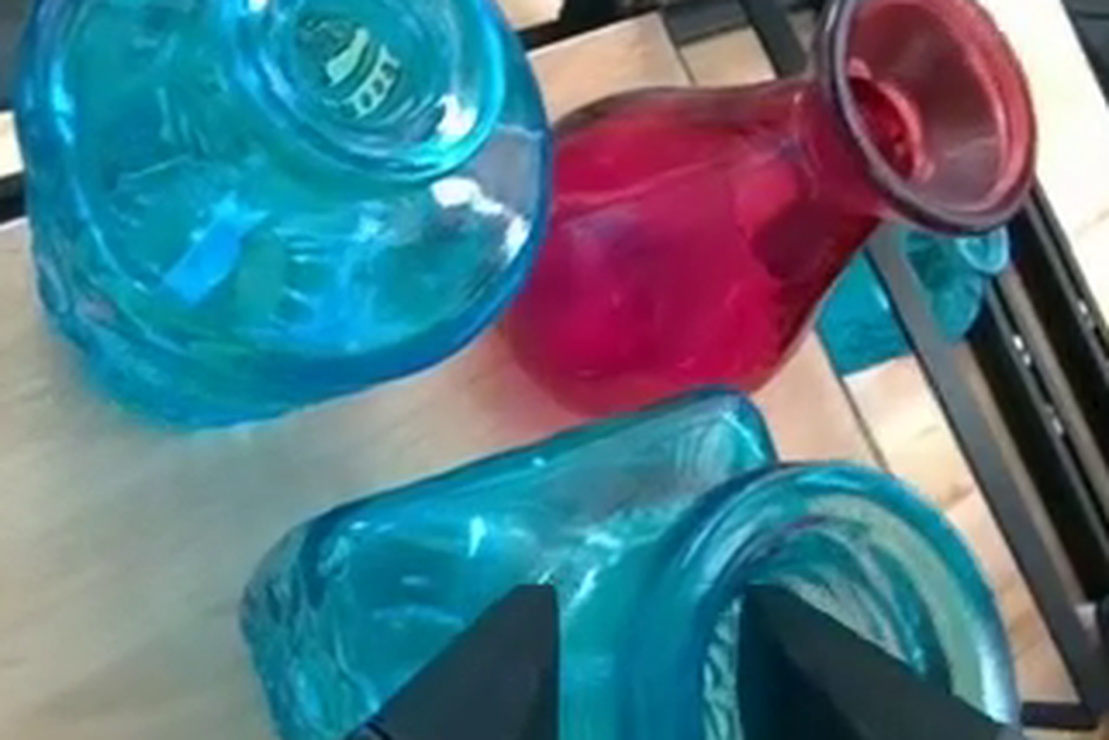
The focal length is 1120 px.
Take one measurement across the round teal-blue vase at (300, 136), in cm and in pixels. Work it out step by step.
True span ≈ 6.4 cm
Opposite edges: (25, 172), (539, 105)
Span in the image = √((539 − 25)² + (172 − 105)²) = 518 px
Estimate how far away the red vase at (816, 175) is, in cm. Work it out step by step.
True span ≈ 10.4 cm
Opposite edges: (504, 330), (1021, 74)
Span in the image = √((1021 − 504)² + (330 − 74)²) = 577 px
Depth = focal length × true span / span in the image = 1120 × 10.4 / 577 = 20.2 cm
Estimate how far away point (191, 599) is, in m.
0.199
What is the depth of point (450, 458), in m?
0.228
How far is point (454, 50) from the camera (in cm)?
13.3
